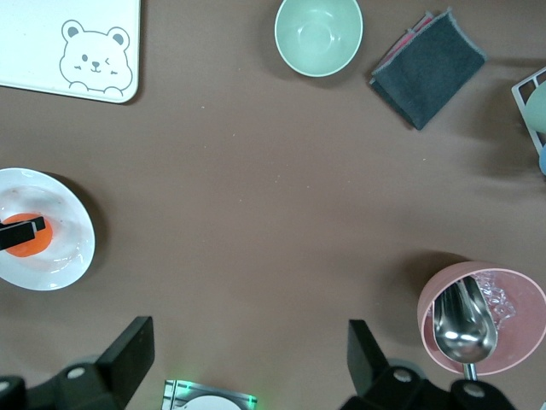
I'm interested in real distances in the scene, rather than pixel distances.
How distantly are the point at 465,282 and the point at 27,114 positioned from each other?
78.8 centimetres

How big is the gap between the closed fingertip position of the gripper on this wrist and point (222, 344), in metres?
0.549

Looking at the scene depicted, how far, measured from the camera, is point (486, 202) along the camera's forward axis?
0.559 metres

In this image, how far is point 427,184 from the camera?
55.5 cm

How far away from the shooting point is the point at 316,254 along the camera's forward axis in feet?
1.960

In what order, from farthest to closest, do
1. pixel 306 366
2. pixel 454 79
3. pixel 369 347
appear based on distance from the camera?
1. pixel 306 366
2. pixel 454 79
3. pixel 369 347

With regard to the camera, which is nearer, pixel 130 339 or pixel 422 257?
pixel 130 339

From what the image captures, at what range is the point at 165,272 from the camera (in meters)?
0.618

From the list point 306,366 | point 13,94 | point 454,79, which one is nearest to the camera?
point 454,79

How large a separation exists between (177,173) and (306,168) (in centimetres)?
22.1

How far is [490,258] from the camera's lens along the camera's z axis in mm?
587

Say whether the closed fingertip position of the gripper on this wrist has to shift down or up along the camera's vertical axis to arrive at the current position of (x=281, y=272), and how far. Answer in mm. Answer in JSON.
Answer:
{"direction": "down", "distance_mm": 63}

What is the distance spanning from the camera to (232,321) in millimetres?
643

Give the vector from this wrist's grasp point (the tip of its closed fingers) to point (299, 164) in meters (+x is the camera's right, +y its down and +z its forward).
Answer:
(0.052, -0.130, 0.388)

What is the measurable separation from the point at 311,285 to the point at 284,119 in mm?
304

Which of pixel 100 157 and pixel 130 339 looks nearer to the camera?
pixel 130 339

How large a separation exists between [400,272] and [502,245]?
0.600 ft

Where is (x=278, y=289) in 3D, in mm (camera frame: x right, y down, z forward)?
(6, 157, 620)

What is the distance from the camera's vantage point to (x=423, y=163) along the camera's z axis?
545 mm

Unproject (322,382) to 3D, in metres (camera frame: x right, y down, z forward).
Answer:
(0.098, 0.363, 0.677)

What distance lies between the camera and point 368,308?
0.625 metres

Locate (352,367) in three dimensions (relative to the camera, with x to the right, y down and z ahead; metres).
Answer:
(0.033, 0.068, 0.138)

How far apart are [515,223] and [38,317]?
36.09 inches

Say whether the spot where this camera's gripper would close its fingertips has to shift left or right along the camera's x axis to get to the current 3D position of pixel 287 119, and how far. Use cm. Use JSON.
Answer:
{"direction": "right", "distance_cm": 3.0}

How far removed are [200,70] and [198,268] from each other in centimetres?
34.4

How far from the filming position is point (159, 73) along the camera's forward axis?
0.519m

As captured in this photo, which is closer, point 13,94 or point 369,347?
point 369,347
